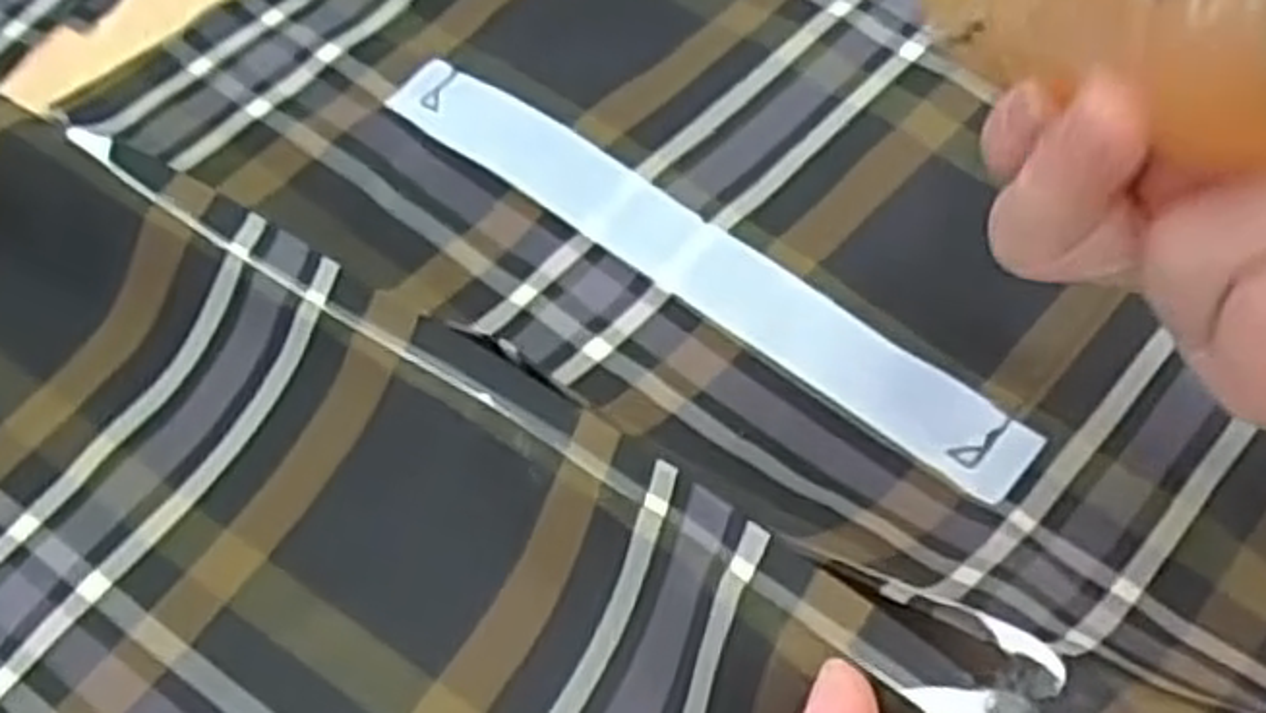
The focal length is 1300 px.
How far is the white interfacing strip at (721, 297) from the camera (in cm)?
35.4
